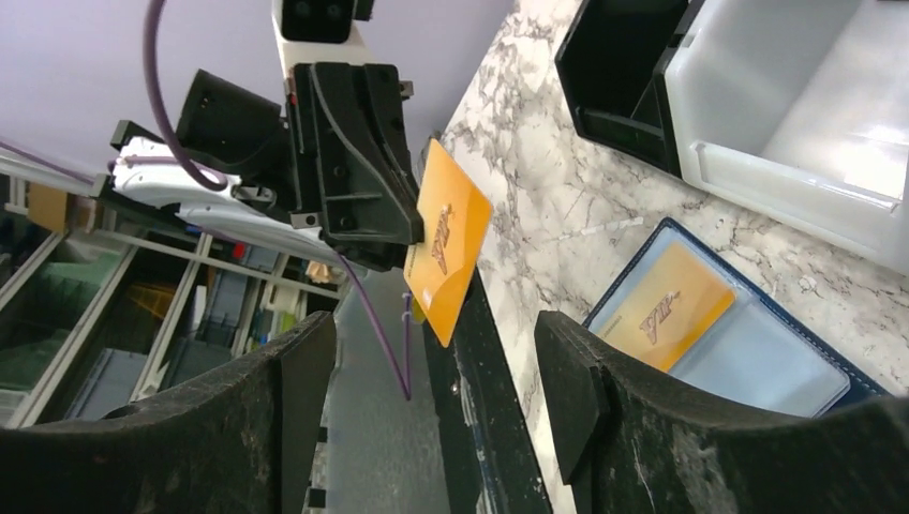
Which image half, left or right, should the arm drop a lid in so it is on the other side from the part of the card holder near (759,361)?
left
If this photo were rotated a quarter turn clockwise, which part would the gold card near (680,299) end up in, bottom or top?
bottom
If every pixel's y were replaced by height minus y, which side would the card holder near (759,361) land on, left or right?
right
